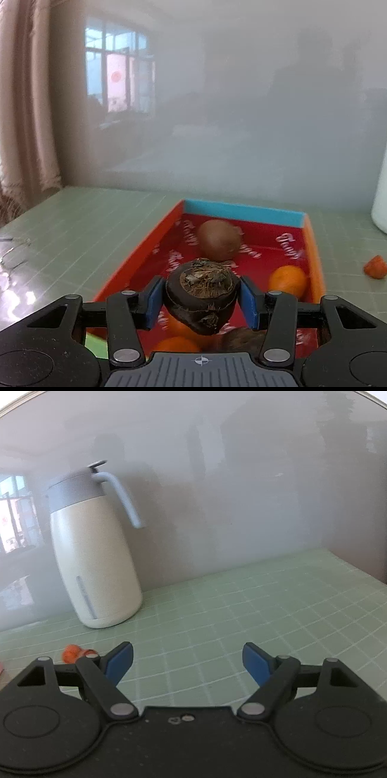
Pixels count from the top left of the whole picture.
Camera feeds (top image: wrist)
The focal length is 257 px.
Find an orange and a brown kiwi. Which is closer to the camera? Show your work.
Orange: pixel (287, 281), depth ≈ 22.7 cm
Brown kiwi: pixel (219, 239), depth ≈ 29.0 cm
Comparison: 22.7 < 29.0
Closer to the camera: orange
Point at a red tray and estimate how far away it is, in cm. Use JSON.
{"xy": [147, 254], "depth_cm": 25.0}
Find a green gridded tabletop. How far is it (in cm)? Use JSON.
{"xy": [99, 223], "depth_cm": 39.6}
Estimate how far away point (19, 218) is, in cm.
40.7
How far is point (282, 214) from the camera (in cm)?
31.0
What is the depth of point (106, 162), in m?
0.567
